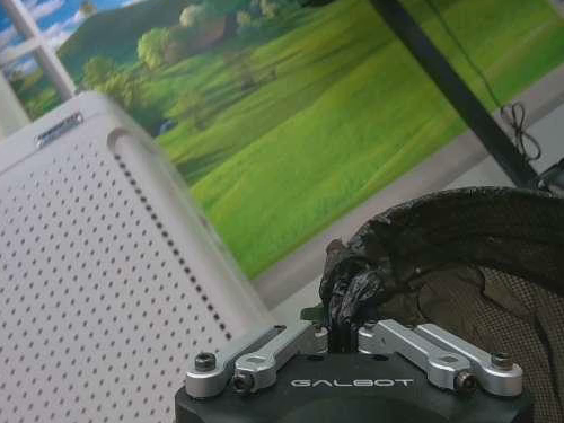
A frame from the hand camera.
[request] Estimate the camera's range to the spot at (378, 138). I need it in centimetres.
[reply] 110.7 centimetres
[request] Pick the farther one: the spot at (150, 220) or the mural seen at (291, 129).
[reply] the mural seen at (291, 129)
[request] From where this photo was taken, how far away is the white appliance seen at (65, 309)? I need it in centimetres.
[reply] 56.6 centimetres
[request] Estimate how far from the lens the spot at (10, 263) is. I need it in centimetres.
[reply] 58.5 centimetres
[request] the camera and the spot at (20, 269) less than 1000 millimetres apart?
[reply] yep
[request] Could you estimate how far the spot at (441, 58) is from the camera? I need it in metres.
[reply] 0.977 metres
